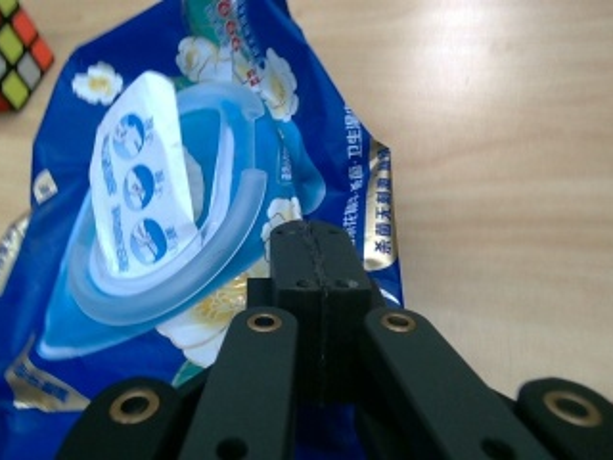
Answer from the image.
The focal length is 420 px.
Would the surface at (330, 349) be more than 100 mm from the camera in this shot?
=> no
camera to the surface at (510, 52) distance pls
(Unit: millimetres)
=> Depth: 217 mm.
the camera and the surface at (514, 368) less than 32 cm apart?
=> yes
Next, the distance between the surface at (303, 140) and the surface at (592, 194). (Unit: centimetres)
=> That's roughly 11.2 cm.
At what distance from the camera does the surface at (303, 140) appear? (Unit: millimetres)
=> Roughly 168 mm.
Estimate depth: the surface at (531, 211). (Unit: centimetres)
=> 16.5 cm or so.
